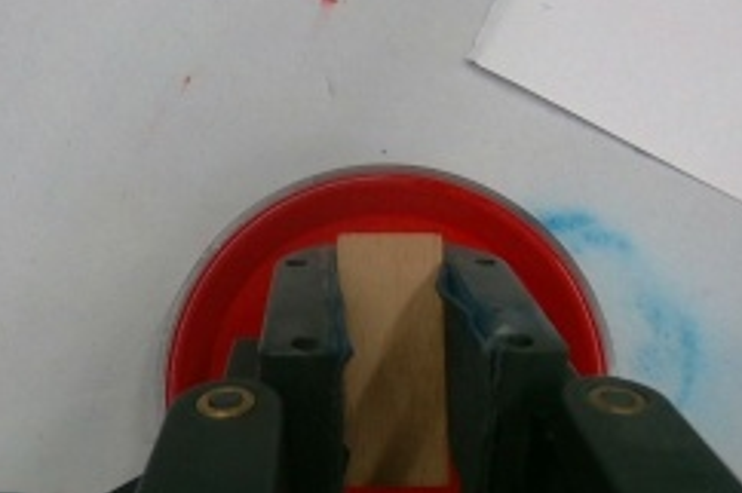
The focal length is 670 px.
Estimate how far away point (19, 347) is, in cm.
13.2
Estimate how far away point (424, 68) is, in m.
0.14
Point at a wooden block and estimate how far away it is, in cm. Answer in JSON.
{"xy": [387, 261], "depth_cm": 10.1}
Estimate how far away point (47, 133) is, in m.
0.14
